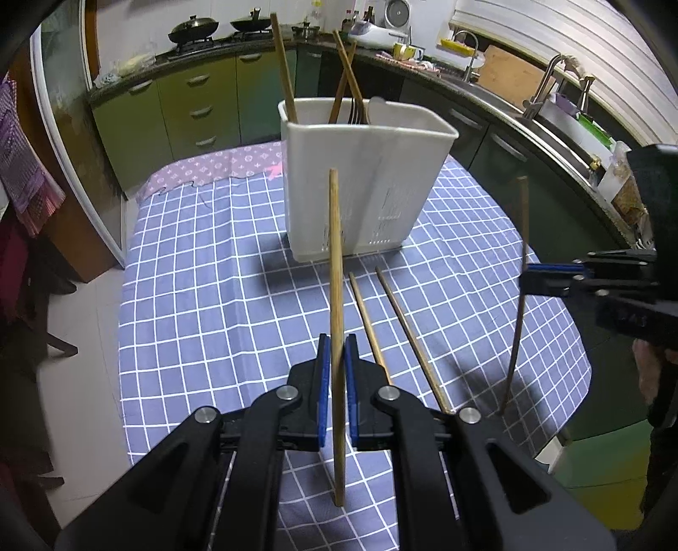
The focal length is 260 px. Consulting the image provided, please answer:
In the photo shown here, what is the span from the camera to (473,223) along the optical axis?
1.187 ft

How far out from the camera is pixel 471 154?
0.74 meters

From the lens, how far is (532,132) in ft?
1.92

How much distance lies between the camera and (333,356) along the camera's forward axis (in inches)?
4.60

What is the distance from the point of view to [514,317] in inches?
10.83

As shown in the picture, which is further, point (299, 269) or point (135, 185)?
point (135, 185)

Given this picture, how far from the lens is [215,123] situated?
1.29 m

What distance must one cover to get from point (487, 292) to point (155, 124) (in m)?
1.69

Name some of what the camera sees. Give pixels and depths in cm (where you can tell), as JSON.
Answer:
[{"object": "light wooden chopstick", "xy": [336, 263]}, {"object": "counter", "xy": [431, 76], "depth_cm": 72.0}, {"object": "white utensil holder", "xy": [360, 190], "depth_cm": 20.9}]

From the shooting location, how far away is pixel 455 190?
0.41m

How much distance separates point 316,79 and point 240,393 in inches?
62.47

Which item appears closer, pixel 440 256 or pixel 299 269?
pixel 299 269

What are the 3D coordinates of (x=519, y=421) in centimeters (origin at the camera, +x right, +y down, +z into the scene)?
(20.2, 15.6, 20.2)

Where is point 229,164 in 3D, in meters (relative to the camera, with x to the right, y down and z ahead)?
(-0.173, -0.185, 0.369)

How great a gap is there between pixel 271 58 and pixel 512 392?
180.1cm

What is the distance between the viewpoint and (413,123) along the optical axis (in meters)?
0.21

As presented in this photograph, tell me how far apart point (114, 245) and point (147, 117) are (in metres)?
0.75

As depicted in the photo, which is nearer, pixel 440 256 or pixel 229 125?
pixel 440 256
